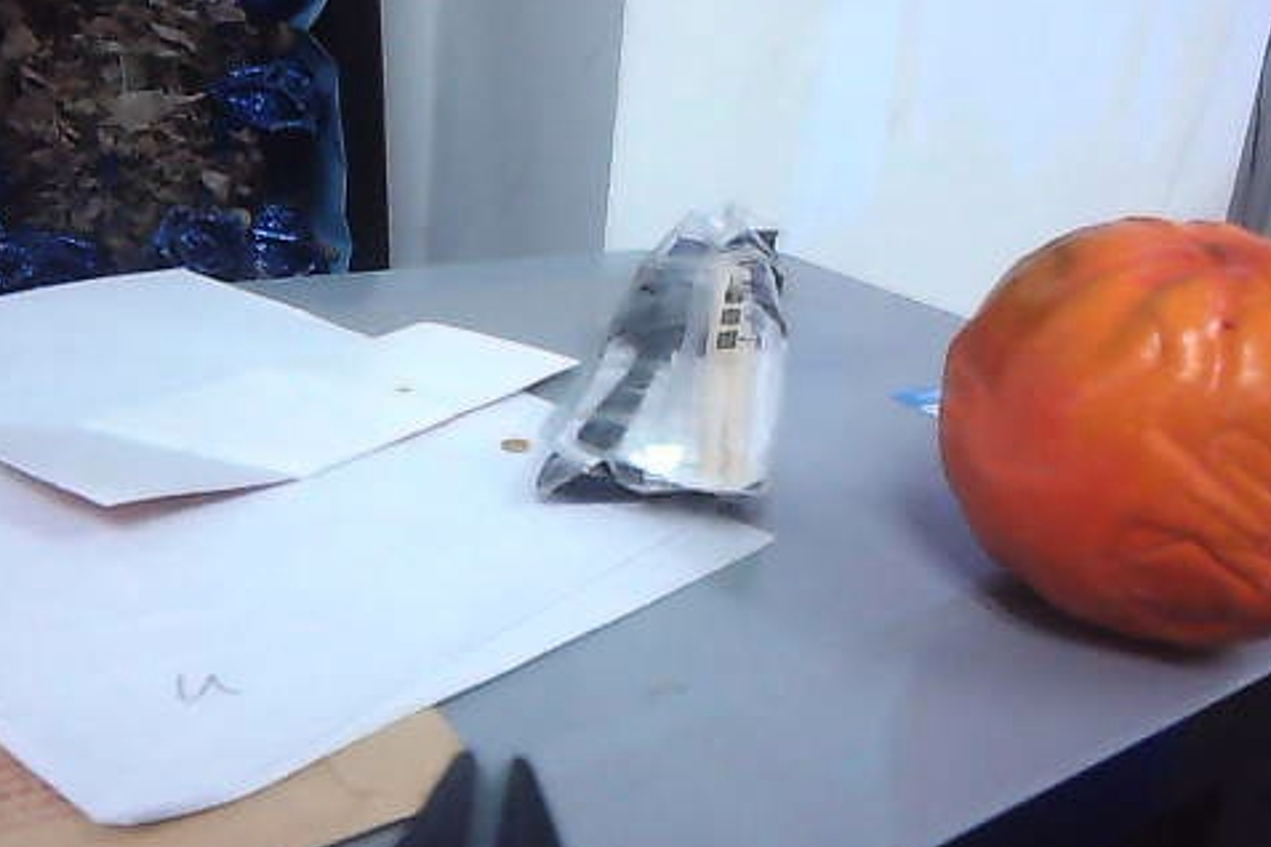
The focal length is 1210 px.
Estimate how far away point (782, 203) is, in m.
0.669
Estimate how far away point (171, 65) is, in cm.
52.9
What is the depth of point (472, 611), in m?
0.201
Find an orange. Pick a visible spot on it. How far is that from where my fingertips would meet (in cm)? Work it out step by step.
Where the fingertips would meet: at (490, 778), depth ~ 9.5 cm
Orange: at (1181, 430), depth ~ 18.8 cm
Ahead = object depth - fingertip depth = 18.8 - 9.5 = 9.3 cm
Right of the fingertips ~ 9.8 cm
Down from the fingertips ~ -1.7 cm
Total distance = sqrt(ahead**2 + right**2 + down**2) = sqrt(9.3**2 + 9.8**2 + (-1.7)**2) = 13.6 cm
